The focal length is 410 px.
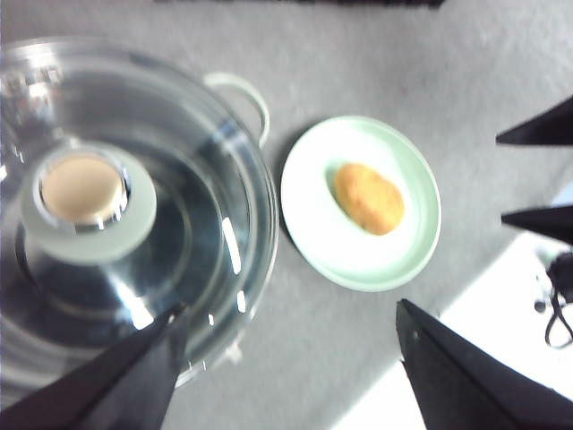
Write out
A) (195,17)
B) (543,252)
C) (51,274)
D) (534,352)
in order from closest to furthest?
(51,274) → (195,17) → (534,352) → (543,252)

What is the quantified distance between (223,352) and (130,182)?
0.439 ft

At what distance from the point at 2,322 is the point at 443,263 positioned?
45.4 cm

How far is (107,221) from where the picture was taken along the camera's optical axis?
214 millimetres

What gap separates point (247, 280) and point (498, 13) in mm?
624

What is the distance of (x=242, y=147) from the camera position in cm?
31.5

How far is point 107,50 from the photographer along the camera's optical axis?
0.940 feet

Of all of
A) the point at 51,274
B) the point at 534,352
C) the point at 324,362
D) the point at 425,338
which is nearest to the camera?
the point at 425,338

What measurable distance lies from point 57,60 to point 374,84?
382 millimetres

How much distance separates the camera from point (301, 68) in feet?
1.676

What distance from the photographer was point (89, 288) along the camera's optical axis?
348 mm

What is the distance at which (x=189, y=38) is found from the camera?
471 millimetres

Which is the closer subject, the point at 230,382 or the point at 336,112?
the point at 230,382

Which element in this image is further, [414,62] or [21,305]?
[414,62]

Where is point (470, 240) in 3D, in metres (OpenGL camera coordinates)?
(0.225, -0.034, -0.533)

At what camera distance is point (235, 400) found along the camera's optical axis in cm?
39.7

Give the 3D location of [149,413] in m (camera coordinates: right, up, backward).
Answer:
(-0.036, -0.048, -0.098)

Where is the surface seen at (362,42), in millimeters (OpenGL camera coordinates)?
(86, 232, -551)

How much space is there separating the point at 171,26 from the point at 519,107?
50.5 cm

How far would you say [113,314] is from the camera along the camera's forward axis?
13.66 inches

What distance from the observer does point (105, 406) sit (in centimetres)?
7.8

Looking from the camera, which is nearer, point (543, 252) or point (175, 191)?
point (175, 191)

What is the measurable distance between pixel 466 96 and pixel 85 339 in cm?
55.7
